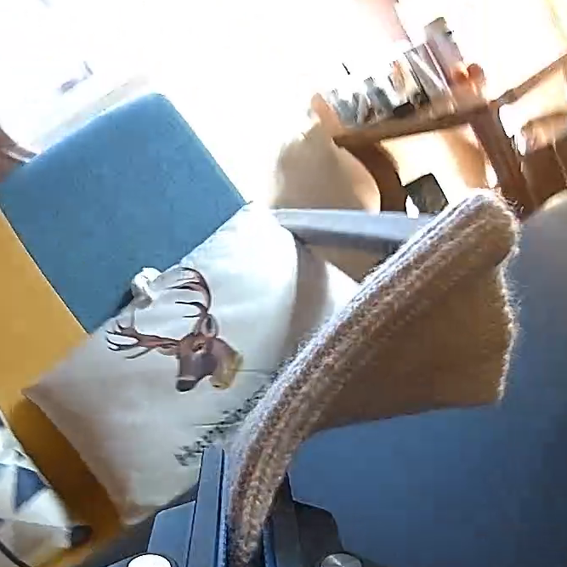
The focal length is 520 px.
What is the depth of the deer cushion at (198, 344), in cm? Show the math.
Actual span ≈ 48.8 cm
Opposite edges: (84, 462), (298, 243)
Apparent span = √((298 − 84)² + (462 − 243)²) = 306 px
Depth = focal length × actual span / apparent span = 520 × 48.8 / 306 = 82.9 cm
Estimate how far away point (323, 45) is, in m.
1.235
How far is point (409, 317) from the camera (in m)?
0.095
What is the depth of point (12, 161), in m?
0.927
